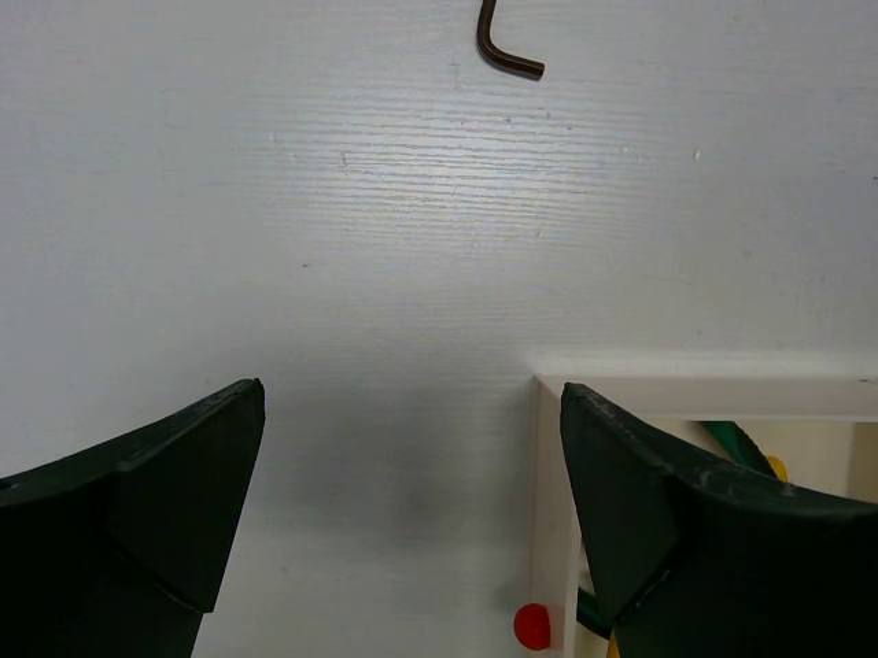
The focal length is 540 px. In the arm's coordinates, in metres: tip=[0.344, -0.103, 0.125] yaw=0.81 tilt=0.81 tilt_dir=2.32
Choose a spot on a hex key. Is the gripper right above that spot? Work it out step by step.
Hex key: at (511, 62)
Where the gripper would land: (405, 349)
Offset right in the image: about 0.048 m
Offset up in the image: about 0.133 m
Image right, in the arm's axes = (cos(yaw), sin(yaw)) = (cos(0.81), sin(0.81)) = (0.689, 0.724)
Image up, in the arm's axes = (-sin(yaw), cos(yaw)) = (-0.724, 0.689)
Move = offset right * image right + offset up * image up = 0.048 * (0.689, 0.724) + 0.133 * (-0.724, 0.689) = (-0.063, 0.126) m
New position = tip + move = (0.344, -0.103) + (-0.063, 0.126) = (0.281, 0.023) m
Distance to move = sqrt((-0.063)^2 + 0.126^2) = 0.141 m
Lined up (within 0.02 m)? 0.141 >= 0.02, so no
